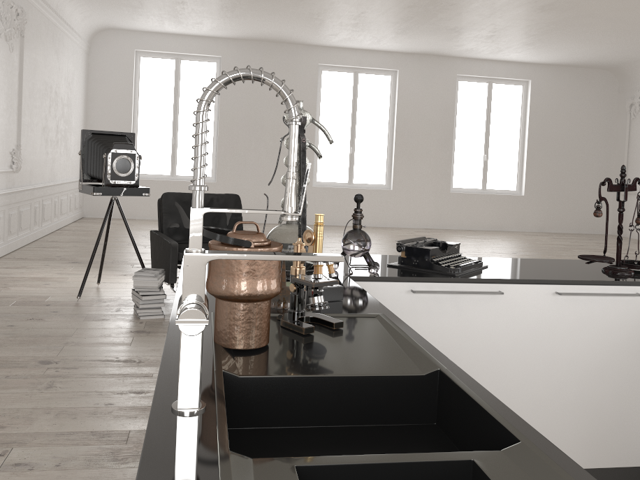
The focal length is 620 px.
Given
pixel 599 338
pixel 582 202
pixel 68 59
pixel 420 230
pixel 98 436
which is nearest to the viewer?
pixel 599 338

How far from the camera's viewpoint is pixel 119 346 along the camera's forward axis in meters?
4.25

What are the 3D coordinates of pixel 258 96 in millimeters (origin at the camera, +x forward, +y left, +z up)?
(12756, 1285, 3022)

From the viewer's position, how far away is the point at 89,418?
3.12 metres

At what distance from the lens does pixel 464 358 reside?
8.23 ft

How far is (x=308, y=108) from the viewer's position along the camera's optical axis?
1298 centimetres

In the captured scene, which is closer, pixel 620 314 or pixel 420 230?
pixel 620 314

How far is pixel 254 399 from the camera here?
49.8 inches

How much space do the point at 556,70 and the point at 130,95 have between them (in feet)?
31.0

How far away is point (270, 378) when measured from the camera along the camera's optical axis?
1.27 meters

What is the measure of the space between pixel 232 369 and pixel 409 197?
12.6 meters

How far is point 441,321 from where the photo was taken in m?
2.47

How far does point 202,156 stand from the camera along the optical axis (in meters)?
1.00

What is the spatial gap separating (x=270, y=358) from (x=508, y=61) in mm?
13724

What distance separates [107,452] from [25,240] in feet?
21.1

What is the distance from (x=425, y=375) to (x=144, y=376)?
2763mm

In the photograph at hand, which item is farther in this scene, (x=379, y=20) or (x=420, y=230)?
(x=420, y=230)

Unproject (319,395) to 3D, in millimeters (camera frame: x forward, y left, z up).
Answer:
(1289, 1, -314)

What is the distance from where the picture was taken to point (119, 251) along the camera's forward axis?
8.29 metres

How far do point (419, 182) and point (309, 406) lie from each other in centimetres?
1266

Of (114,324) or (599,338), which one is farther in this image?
(114,324)

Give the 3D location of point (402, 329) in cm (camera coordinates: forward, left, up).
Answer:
(164, -22, -23)

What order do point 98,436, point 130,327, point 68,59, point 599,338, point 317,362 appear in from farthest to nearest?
point 68,59
point 130,327
point 98,436
point 599,338
point 317,362
